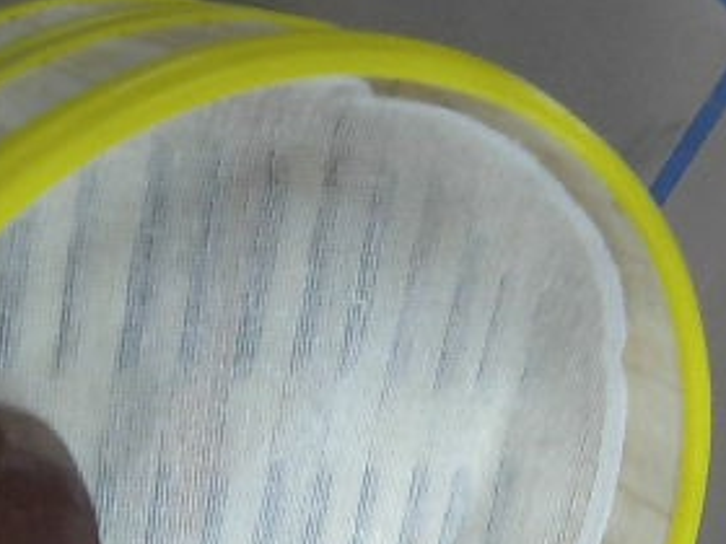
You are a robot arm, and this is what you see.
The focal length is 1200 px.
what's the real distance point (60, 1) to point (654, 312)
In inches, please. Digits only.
6.5
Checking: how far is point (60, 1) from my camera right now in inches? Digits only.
11.9
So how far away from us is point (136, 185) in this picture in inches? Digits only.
9.3
